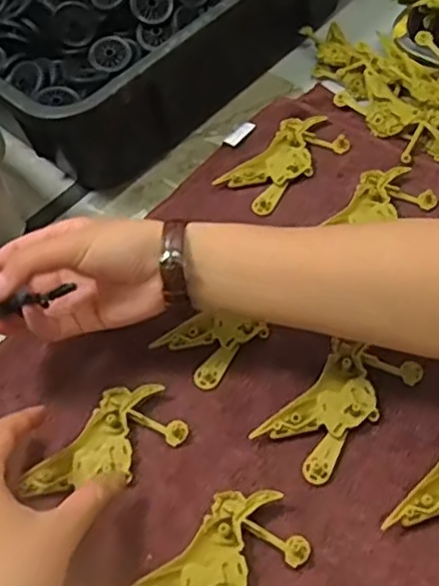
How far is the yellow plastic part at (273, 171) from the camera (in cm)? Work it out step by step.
Endpoints: (234, 189), (324, 116)
Physical span ≈ 9.2 cm
Apparent span = sqrt((324 - 234)^2 + (189 - 116)^2) = 116 px
Focal length ≈ 660 px
Distance = focal length * physical span / apparent span = 660 * 9.2 / 116 = 52.3 cm
